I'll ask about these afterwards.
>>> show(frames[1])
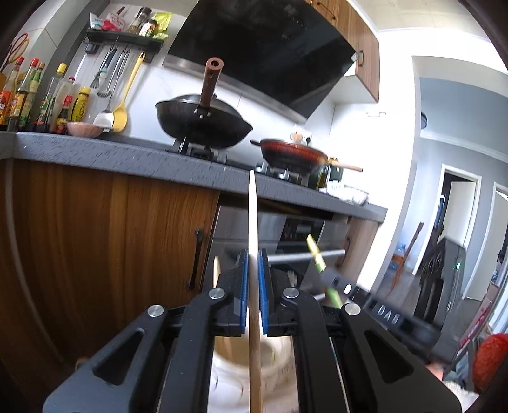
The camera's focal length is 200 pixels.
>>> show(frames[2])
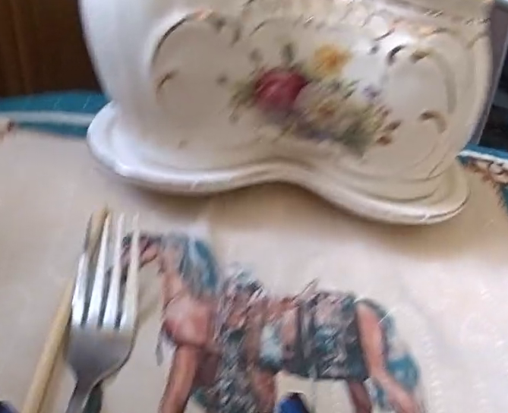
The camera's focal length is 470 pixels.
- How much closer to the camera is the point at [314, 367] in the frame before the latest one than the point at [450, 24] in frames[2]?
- 10.9cm
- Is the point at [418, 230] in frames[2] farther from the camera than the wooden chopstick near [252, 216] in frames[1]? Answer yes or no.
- yes
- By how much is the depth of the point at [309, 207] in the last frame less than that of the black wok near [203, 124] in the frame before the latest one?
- 29.7cm
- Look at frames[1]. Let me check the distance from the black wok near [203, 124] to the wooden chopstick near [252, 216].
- 46.2cm
